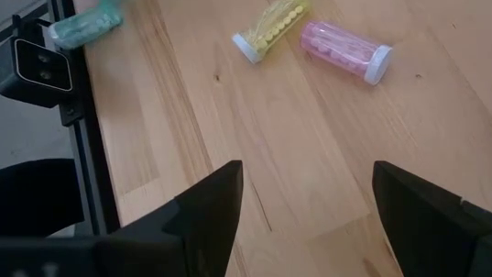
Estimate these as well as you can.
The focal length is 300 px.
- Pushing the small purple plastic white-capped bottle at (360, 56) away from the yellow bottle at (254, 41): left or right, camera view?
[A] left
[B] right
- B
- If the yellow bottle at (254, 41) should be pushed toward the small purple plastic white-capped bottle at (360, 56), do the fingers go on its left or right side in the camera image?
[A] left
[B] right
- A
